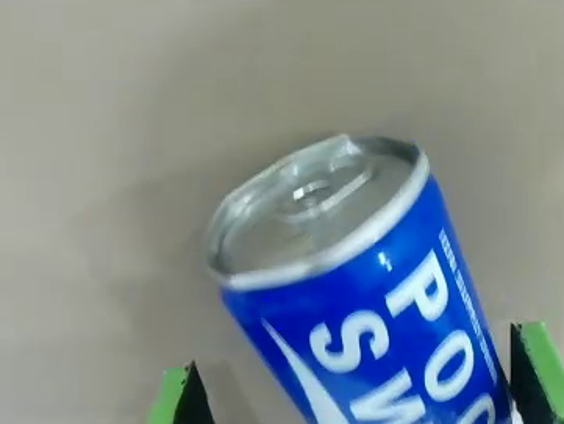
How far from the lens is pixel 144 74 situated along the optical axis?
0.403 ft

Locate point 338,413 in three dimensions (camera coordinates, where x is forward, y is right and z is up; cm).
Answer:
(11.9, 1.2, -4.5)

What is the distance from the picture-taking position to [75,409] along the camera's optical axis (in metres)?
0.160

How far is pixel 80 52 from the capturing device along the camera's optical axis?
0.119 meters

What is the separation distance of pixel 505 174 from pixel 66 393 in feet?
0.467

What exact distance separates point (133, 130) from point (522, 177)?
0.103 metres

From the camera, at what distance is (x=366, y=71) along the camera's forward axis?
129mm

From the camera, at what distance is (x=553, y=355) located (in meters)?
0.118

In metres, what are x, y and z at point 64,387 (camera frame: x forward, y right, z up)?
(0.157, -0.066, -0.052)

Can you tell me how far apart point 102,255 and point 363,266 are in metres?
0.071

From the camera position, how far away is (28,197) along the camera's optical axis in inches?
5.18

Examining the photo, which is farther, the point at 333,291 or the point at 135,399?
the point at 135,399

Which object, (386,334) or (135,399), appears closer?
(386,334)

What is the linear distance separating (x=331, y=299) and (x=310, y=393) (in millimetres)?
27

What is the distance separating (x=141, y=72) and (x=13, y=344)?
87 millimetres

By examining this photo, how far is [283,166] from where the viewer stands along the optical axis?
133 millimetres

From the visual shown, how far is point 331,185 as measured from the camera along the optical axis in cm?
12.7

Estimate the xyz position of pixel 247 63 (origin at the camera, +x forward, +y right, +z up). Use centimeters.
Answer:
(12.5, -0.8, 3.3)

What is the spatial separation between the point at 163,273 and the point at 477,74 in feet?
0.310

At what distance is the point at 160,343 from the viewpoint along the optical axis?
0.153 m
